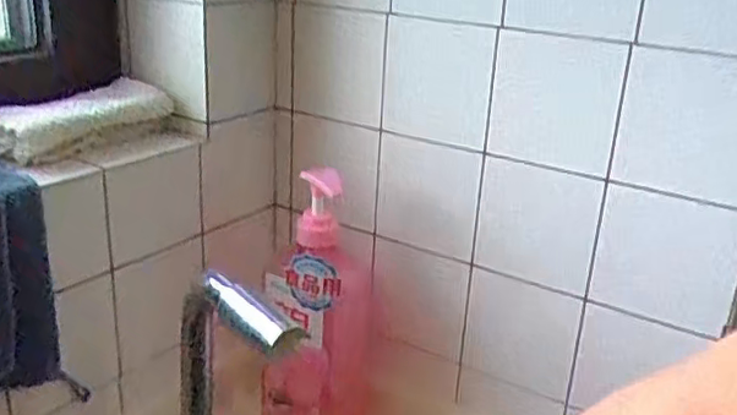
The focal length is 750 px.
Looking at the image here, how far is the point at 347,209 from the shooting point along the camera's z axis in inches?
26.56

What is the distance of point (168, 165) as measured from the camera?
626 mm

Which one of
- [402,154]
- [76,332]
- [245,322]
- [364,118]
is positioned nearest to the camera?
[245,322]

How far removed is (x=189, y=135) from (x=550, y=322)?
0.340 metres

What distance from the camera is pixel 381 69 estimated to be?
657 mm

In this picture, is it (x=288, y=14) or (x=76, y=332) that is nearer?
(x=76, y=332)

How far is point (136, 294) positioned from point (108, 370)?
66 mm

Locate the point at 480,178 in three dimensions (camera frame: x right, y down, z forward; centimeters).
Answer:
(9.1, -2.4, 61.1)

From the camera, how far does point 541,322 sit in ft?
2.004

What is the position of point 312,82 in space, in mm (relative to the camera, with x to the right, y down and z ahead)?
(-53, -118, 706)

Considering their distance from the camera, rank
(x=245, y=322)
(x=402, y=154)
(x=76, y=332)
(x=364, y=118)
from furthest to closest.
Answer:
1. (x=364, y=118)
2. (x=402, y=154)
3. (x=76, y=332)
4. (x=245, y=322)

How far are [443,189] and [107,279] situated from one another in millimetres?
287

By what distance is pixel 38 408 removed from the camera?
555 mm

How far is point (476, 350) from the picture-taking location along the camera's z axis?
25.74 inches

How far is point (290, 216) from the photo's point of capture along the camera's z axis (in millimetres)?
734

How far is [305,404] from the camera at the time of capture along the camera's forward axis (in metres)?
0.647

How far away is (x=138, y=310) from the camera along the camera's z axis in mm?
616

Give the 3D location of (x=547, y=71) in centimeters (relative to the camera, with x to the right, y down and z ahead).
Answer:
(14.5, -11.0, 61.1)

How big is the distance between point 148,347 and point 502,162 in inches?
13.03

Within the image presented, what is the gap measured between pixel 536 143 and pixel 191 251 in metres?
0.348

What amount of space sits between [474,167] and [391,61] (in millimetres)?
119

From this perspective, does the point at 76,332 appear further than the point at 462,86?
No
